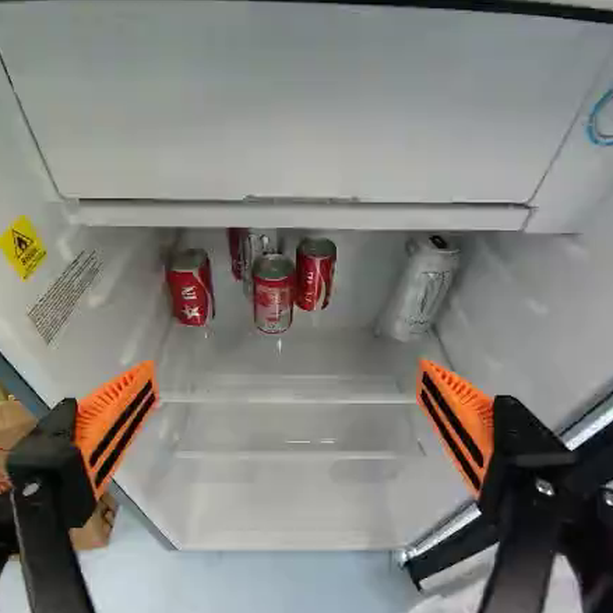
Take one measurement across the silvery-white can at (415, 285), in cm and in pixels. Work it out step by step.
Real size ≈ 6.2 cm
Edge pixels: (398, 279), (446, 297)
Size in pixels = √((446 − 398)² + (297 − 279)²) = 51 px
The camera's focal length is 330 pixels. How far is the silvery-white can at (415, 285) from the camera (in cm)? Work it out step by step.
Depth = focal length × real size / size in pixels = 330 × 6.2 / 51 = 40.1 cm
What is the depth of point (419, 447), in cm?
53.4
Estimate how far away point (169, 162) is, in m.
0.210
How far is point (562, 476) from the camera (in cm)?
10.9
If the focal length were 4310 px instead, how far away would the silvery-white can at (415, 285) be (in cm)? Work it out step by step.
Depth = focal length × real size / size in pixels = 4310 × 6.2 / 51 = 524.0 cm
